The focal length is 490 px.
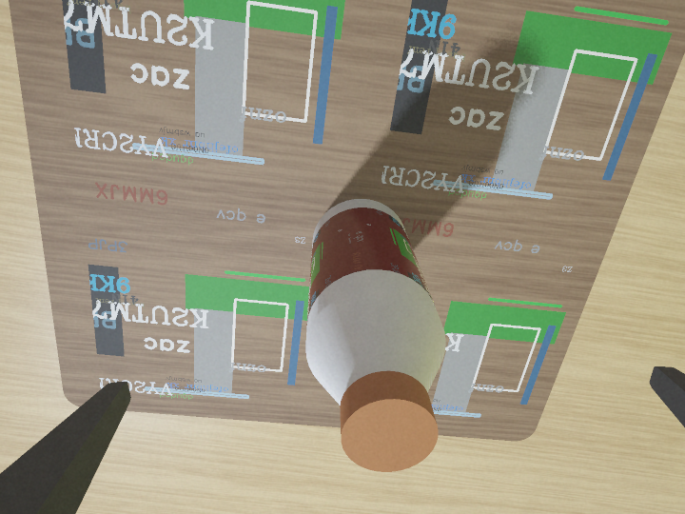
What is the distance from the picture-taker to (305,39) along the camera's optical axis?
23.7cm

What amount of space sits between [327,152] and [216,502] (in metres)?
0.284

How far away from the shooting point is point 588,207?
0.914 ft

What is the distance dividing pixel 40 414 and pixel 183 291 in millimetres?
145

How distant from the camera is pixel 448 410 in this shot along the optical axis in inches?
13.39

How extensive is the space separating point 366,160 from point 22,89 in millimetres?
177

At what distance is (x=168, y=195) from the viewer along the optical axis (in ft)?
0.879

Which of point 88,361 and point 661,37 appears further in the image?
point 88,361

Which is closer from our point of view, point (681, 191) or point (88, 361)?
point (681, 191)

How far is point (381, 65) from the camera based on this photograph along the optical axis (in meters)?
0.243

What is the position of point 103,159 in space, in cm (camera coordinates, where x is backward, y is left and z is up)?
(-25.9, 12.7, 5.2)

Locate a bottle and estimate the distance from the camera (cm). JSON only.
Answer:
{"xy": [374, 335], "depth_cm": 16.6}

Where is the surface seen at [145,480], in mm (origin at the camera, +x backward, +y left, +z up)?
(-362, 147, -166)

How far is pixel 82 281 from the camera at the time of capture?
28.9 centimetres

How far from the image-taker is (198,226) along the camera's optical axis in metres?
0.276

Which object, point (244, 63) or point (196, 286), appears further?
point (196, 286)

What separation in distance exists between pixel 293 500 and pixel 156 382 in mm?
146

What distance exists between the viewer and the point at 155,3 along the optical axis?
22.8 cm
